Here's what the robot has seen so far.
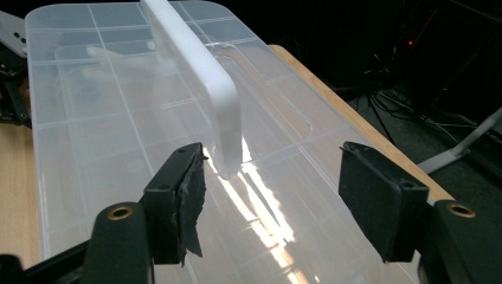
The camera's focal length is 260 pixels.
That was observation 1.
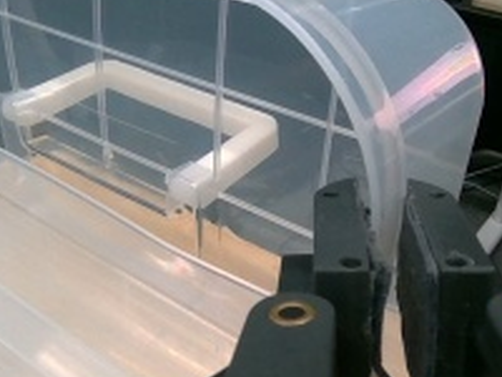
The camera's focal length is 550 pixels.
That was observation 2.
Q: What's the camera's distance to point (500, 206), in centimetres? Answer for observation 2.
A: about 156.6 centimeters
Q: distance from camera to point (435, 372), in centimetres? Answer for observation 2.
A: about 7.8 centimeters
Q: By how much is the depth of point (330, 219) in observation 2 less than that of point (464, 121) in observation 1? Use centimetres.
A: 157.8 centimeters
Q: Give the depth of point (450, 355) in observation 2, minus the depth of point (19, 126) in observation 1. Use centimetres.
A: -27.4 centimeters
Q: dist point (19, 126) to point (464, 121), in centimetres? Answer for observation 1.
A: about 217.1 centimeters
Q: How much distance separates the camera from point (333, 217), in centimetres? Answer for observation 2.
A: about 9.5 centimeters
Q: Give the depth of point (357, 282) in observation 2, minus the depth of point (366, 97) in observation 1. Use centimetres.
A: -165.2 centimeters
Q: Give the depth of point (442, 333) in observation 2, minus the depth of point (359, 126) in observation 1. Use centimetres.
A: -39.4 centimeters
